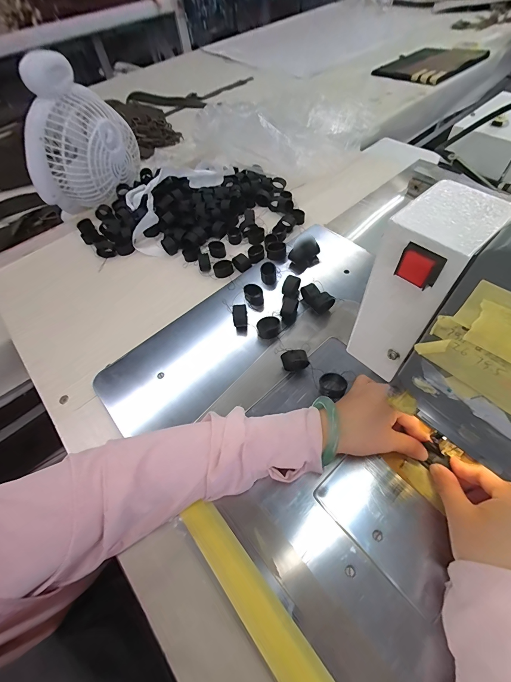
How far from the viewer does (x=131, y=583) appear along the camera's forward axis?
0.926 feet

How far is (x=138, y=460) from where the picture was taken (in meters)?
0.265

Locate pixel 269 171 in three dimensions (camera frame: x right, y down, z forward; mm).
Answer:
(30, -377, 661)

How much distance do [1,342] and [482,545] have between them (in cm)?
70.3

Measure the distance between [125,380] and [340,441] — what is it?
0.290m

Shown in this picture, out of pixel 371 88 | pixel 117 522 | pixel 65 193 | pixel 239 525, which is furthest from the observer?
pixel 371 88

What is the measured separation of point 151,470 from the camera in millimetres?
262

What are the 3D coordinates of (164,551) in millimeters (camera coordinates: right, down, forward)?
(-88, 203, 287)

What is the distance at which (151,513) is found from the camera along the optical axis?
27.8cm

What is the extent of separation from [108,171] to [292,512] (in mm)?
685

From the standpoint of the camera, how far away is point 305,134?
723 mm

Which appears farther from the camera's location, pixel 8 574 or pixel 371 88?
pixel 371 88

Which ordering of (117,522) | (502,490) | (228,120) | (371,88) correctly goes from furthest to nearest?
1. (371,88)
2. (228,120)
3. (117,522)
4. (502,490)

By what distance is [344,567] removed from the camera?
27.0cm

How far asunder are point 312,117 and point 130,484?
2.748 ft

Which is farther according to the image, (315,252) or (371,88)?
(371,88)

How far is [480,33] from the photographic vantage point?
1376mm

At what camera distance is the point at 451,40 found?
4.460ft

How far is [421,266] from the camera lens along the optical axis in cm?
14.7

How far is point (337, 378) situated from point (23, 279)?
0.637 m

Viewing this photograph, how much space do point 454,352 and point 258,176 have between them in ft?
1.954

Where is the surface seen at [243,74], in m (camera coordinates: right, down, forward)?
(-0.054, -1.193, 1.330)

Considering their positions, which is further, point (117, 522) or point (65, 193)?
point (65, 193)
